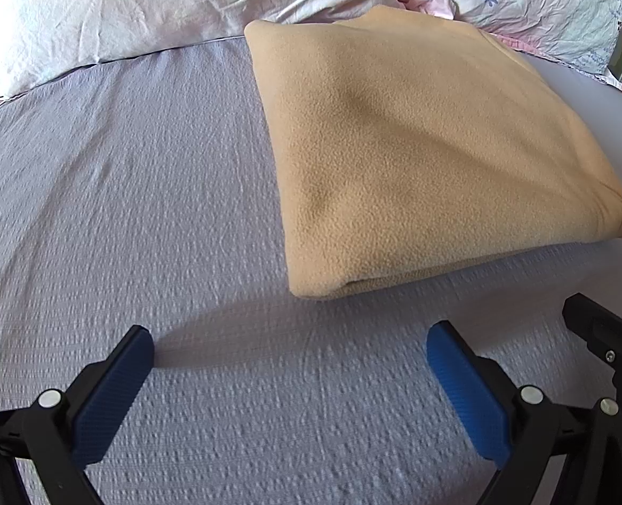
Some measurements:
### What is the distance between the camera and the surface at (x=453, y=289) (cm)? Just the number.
13.2

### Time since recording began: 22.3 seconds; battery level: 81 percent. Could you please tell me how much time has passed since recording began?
It has been 22.3 seconds since recording began.

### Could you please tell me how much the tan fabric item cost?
Sorry, the photo can't show that.

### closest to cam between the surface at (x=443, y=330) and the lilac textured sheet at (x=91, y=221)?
surface at (x=443, y=330)

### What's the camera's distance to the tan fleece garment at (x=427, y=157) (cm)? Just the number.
11.9

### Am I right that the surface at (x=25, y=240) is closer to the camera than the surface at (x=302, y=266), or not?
No.

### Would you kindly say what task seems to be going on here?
Possibly handling or folding cloth.

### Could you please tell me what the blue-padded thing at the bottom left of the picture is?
A gripper finger, it seems.

